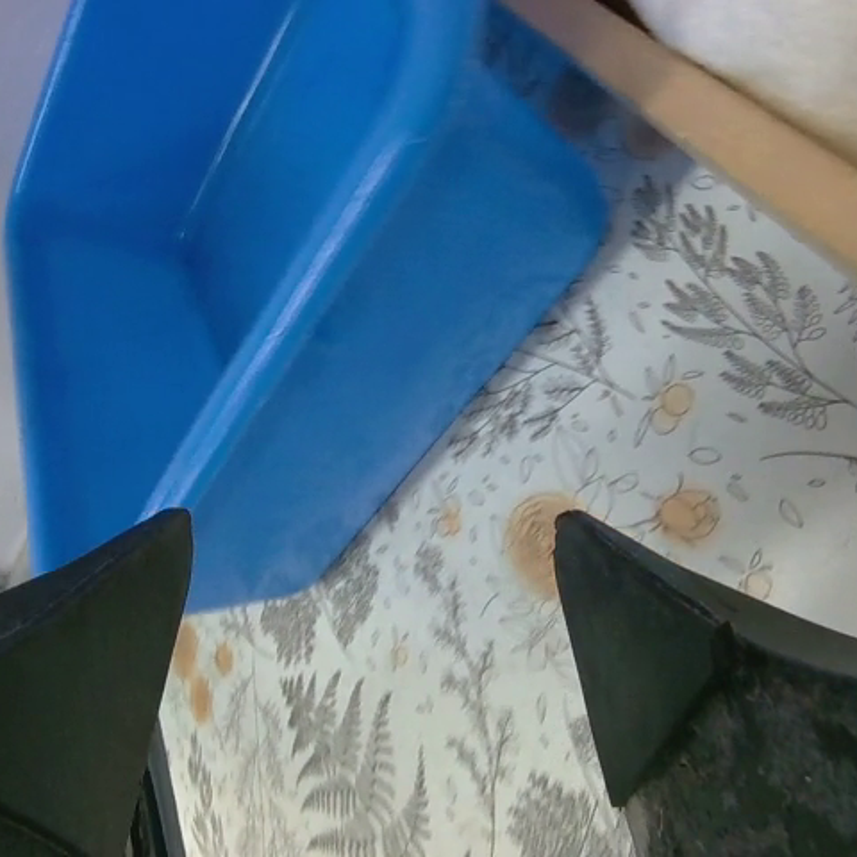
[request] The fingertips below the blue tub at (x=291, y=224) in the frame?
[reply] Yes.
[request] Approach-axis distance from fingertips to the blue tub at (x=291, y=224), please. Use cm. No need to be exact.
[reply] 30 cm more.
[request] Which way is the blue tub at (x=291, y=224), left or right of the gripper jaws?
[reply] Left, no doubt.
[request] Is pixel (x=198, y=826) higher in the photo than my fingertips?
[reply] No.
